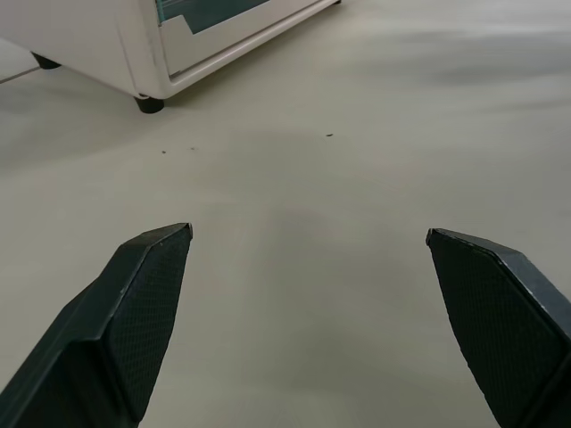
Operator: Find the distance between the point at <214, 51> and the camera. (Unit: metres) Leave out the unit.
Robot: 0.25
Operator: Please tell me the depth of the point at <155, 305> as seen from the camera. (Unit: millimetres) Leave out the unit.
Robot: 73
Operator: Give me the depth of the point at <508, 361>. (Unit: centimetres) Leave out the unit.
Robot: 7
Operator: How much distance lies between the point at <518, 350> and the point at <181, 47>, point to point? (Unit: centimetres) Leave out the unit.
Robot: 23
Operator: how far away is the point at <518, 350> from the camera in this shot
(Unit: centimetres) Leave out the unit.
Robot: 6
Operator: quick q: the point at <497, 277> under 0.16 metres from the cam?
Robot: yep
